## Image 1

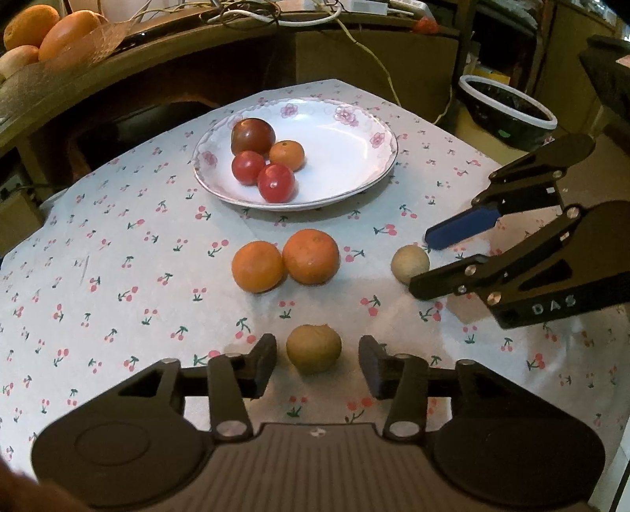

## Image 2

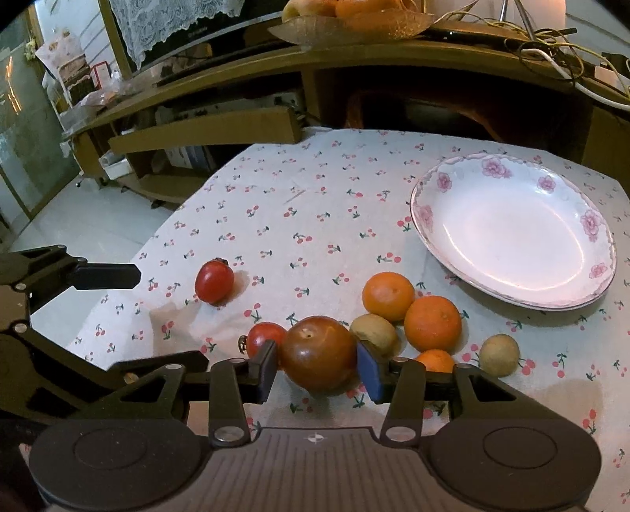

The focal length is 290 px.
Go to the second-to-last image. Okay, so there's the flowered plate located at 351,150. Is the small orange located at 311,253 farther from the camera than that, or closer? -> closer
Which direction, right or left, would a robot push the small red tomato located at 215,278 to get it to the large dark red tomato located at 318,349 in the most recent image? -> right
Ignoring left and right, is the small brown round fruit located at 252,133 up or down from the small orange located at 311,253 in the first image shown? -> up
